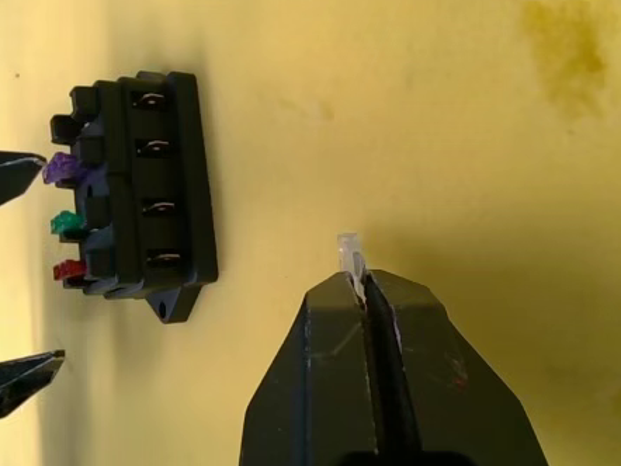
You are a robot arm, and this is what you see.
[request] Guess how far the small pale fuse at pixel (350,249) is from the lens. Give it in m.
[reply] Close to 0.109 m.
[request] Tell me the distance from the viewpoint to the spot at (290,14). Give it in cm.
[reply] Looks like 13.3 cm.
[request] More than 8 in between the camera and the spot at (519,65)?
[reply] No.
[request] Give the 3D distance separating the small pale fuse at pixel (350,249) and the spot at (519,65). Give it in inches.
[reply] About 1.8 in apart.
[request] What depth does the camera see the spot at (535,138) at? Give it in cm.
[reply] Maybe 8.9 cm.
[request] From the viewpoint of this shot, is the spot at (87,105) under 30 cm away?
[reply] Yes.
